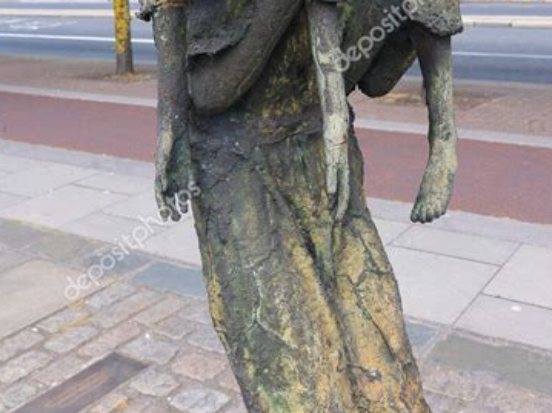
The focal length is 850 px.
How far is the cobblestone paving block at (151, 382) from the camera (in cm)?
443.8
